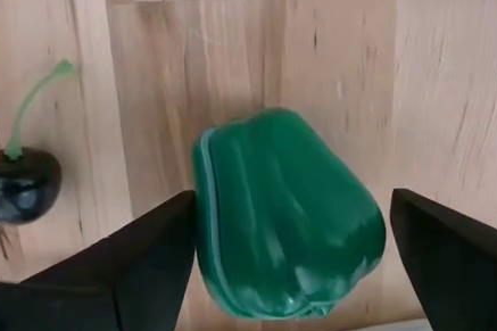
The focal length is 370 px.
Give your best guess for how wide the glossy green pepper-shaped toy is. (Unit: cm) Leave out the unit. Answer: 4.7
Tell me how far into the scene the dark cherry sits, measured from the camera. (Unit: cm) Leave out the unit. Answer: 10.9
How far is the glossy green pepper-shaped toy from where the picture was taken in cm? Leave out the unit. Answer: 9.0
